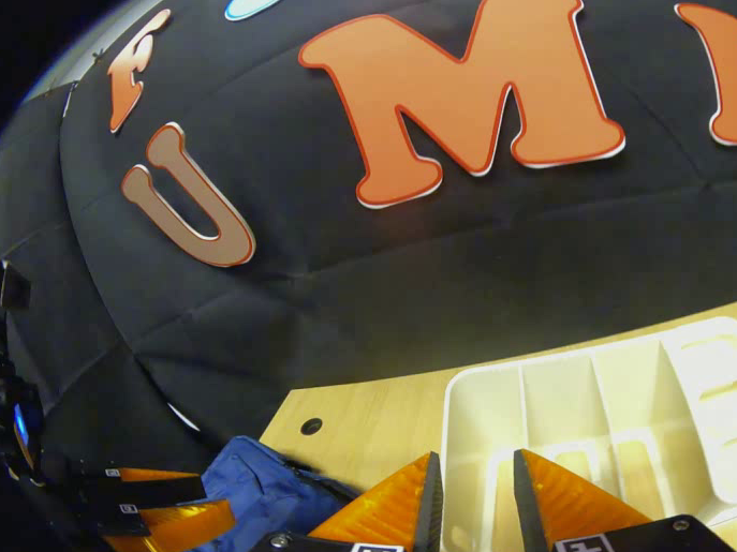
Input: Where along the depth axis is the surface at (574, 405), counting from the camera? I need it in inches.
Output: The camera is 12.0 in from the surface at (574, 405).
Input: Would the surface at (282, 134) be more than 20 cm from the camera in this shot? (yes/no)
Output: Yes
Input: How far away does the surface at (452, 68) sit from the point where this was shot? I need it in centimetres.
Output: Depth: 31.8 cm.
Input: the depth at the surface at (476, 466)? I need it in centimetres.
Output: Somewhere near 32.0 cm.
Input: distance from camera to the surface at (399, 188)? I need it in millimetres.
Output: Approximately 426 mm.
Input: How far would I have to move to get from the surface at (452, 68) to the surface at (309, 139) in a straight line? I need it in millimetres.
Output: About 202 mm, straight-line.
